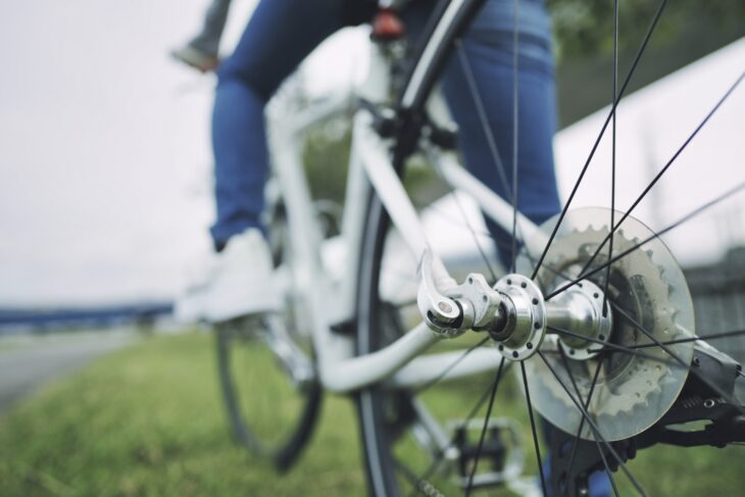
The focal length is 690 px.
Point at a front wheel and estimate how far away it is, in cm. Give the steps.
Location: (265, 392)
Opposite edges: (239, 322), (292, 463)
Size in the image = sqrt((292 - 239)**2 + (463 - 322)**2) = 151 px
Real size ~ 36.0 cm
Distance from the camera = focal length * real size / size in the image = 690 * 36.0 / 151 = 164.5 cm
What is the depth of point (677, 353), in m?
0.605
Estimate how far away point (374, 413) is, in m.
0.935
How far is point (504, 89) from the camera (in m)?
0.915
